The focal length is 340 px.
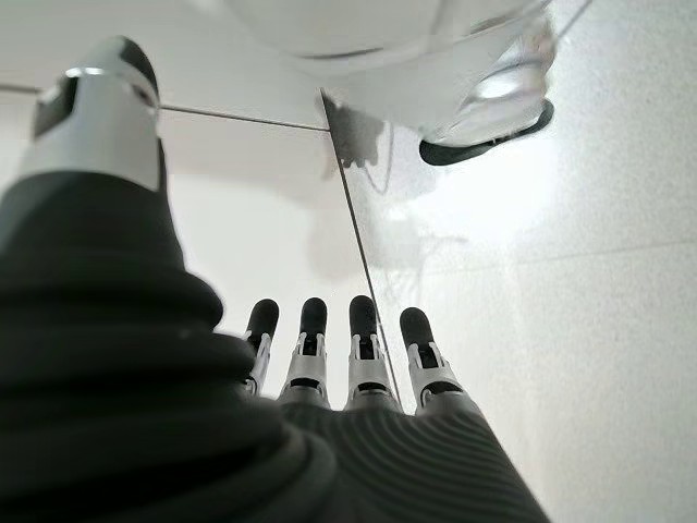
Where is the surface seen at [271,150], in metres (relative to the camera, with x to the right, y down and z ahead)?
(-0.055, -0.092, 0.350)

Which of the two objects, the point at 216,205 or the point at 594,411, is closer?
the point at 216,205

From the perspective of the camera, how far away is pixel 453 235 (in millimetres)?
632

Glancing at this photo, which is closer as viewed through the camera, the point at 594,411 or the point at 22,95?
the point at 22,95

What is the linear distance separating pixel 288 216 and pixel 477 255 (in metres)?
0.420

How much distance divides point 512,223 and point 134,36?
593mm

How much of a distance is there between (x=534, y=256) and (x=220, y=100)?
571mm

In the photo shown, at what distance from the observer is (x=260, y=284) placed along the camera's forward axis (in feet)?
0.954

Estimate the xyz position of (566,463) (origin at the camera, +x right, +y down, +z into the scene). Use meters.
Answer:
(0.477, 0.439, 0.702)

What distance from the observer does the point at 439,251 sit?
0.646m

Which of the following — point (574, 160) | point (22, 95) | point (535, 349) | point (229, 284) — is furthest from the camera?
point (535, 349)

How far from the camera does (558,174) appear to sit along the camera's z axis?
0.567 m

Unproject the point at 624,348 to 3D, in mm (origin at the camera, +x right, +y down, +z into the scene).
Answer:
(520, 185, 617)

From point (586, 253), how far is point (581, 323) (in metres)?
0.129

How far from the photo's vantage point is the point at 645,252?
568 mm

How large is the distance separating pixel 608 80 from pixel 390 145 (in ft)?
1.048

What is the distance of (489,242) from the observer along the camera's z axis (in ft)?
2.035

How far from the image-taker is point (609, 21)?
50.1cm

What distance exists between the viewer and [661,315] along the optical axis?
589 millimetres

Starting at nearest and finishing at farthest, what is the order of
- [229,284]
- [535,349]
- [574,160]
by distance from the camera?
[229,284] → [574,160] → [535,349]

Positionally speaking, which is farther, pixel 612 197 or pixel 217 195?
pixel 612 197

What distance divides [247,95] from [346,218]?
27.0 centimetres

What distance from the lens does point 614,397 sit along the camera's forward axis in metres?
0.645
